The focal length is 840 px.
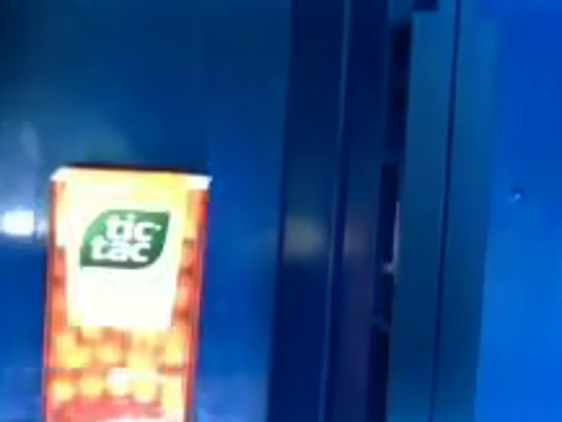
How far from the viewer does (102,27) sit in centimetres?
20.4

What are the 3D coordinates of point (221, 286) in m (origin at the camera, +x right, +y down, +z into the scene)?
(-0.016, 0.019, 0.215)

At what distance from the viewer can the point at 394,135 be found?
147 millimetres

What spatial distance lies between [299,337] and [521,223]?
0.235 feet

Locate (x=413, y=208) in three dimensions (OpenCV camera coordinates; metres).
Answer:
(0.020, -0.001, 0.140)

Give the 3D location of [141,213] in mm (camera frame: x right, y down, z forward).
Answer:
(-30, 1, 175)

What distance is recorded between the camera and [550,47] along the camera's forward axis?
229mm

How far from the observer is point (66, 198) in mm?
173

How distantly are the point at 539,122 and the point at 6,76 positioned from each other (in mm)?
136

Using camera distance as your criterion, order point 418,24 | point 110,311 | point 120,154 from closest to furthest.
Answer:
point 418,24, point 110,311, point 120,154

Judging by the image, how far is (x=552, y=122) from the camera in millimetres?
231

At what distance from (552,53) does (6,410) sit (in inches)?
6.52

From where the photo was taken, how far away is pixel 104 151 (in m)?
0.207

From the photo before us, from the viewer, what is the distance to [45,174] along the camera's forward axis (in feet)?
0.668

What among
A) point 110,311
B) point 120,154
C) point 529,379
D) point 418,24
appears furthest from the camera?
point 529,379

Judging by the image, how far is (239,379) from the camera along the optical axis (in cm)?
21.7

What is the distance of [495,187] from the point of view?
22.9 cm

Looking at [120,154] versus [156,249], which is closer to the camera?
[156,249]

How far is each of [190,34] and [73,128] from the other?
0.123 ft

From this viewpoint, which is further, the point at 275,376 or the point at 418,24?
the point at 275,376

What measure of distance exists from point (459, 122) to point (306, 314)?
0.214 ft

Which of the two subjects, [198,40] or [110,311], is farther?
[198,40]

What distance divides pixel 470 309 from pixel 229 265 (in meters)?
0.084
